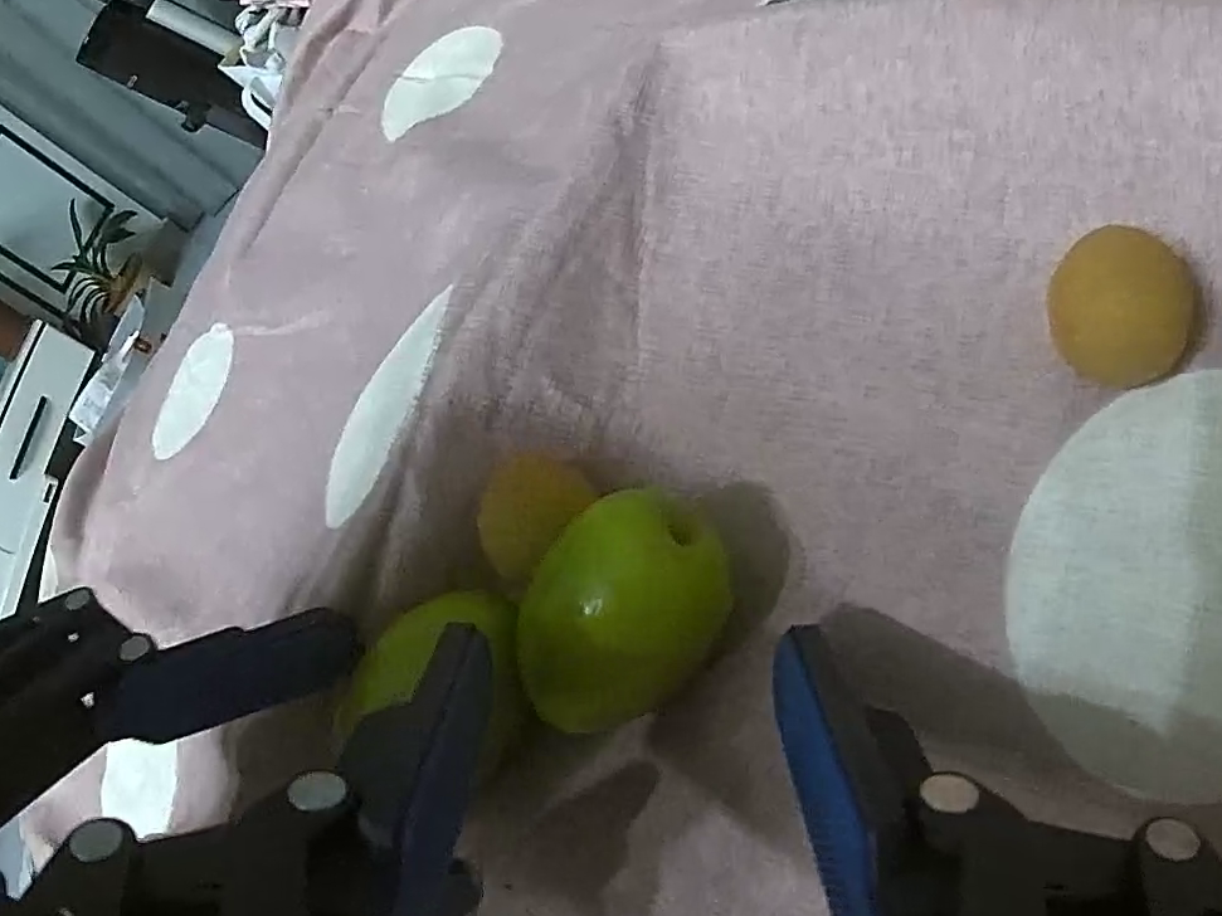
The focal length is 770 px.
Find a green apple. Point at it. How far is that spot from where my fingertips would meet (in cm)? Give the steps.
Where the fingertips would meet: pixel (648, 662), depth ≈ 12.9 cm
Green apple: pixel (626, 608), depth ≈ 12.1 cm
Ahead = object depth - fingertip depth = 12.1 - 12.9 = -0.8 cm
Right of the fingertips ≈ -0.4 cm
Down from the fingertips ≈ -1.1 cm
Total distance = √(ahead² + right² + down²) = √((-0.8)² + (-0.4)² + (-1.1)²) = 1.4 cm
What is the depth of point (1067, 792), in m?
0.095
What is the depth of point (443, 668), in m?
0.103
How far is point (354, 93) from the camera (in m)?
0.370
